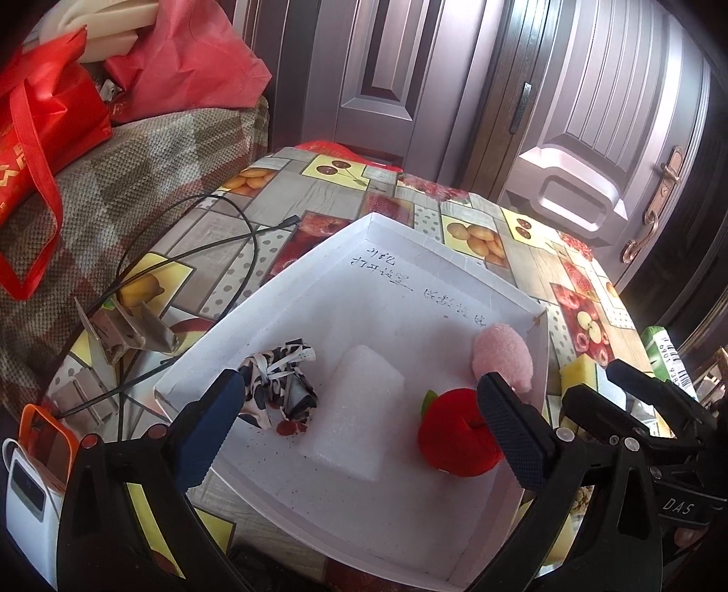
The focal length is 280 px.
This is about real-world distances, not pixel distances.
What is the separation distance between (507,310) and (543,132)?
68.6 centimetres

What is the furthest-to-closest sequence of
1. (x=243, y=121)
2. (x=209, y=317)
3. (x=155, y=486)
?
(x=243, y=121) > (x=209, y=317) > (x=155, y=486)

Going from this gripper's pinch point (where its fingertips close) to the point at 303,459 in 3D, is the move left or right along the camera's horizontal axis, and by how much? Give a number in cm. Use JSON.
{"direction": "left", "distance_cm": 4.0}

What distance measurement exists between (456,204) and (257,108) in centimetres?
46.2

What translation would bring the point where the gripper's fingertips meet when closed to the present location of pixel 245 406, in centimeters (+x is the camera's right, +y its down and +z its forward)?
(-7.6, 3.8, 3.5)

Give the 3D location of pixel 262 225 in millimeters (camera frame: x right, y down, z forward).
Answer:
(-131, -97, 350)

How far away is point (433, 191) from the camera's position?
523 millimetres

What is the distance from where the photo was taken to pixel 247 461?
0.162 metres

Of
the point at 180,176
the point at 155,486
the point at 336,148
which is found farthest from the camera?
the point at 336,148

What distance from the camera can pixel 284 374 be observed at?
18.3cm

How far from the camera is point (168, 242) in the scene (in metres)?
0.288

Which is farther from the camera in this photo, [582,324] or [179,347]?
[582,324]

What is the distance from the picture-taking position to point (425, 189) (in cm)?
52.4

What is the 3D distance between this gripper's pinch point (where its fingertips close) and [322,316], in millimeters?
139

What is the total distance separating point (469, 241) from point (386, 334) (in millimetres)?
257

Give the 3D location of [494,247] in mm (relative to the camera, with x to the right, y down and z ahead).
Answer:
(229, -87, 435)

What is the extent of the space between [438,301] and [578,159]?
78.6cm

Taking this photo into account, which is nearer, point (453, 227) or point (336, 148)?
point (453, 227)

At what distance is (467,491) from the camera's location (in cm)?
17.1

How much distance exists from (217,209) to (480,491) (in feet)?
1.473

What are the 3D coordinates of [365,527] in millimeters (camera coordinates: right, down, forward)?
(3, 159, 146)

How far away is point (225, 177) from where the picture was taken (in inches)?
18.87

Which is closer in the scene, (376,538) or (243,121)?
(376,538)

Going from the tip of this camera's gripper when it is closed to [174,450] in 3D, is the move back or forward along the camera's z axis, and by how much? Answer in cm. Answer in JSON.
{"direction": "back", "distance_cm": 7.3}

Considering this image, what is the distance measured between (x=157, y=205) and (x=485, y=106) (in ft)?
2.373

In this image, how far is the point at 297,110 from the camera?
2.233 ft

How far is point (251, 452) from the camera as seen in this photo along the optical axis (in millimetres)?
168
